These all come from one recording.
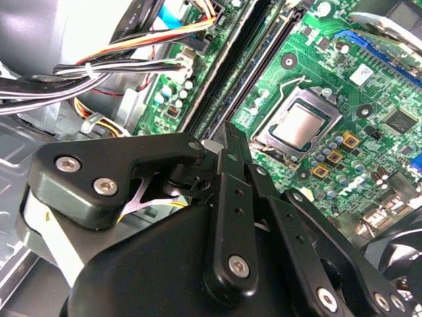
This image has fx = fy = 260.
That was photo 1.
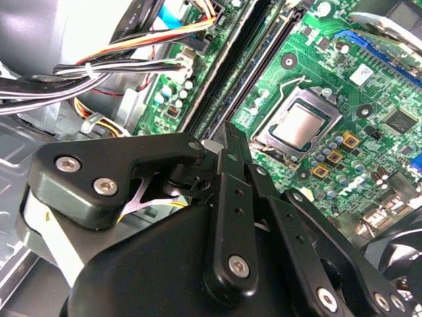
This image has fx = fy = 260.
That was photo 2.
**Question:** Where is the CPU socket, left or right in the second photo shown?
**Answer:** right

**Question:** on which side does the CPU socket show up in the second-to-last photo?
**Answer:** right

